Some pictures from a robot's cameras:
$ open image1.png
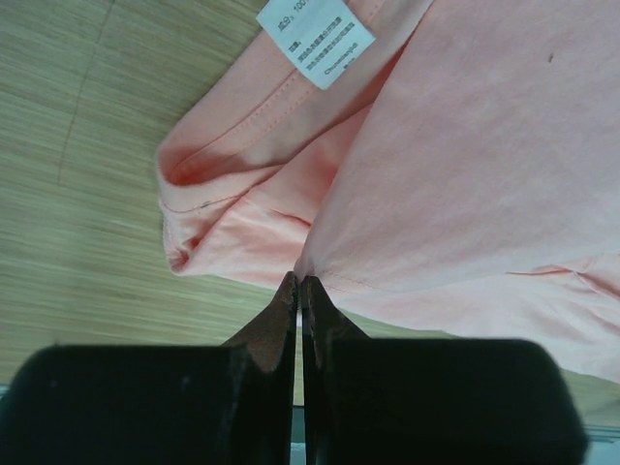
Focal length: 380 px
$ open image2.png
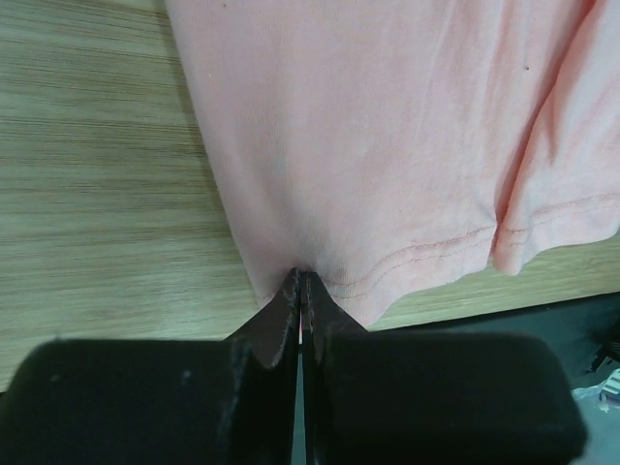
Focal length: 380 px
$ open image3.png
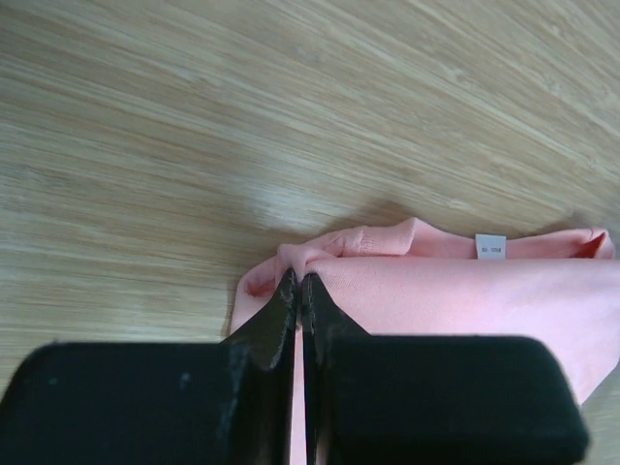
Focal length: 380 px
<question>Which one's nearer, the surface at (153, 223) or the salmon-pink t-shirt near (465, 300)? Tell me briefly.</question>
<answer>Should be the surface at (153, 223).</answer>
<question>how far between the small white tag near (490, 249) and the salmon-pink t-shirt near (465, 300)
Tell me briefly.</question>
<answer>Roughly 1.4 in in a straight line.</answer>
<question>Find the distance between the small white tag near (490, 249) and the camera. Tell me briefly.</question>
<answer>That's 7.9 in.</answer>
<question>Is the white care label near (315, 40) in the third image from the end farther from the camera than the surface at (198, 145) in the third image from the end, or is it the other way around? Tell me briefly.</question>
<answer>The surface at (198, 145) in the third image from the end is further away.</answer>
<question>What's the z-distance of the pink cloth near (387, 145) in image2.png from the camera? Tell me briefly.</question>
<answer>5.4 in, roughly.</answer>
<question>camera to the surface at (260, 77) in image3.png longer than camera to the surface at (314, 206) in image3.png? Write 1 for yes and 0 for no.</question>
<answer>0</answer>
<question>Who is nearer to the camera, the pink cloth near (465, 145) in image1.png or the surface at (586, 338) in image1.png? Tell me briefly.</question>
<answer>The pink cloth near (465, 145) in image1.png is nearer the lens.</answer>
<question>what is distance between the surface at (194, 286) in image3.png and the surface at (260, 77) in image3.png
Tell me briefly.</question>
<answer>About 3.1 in.</answer>
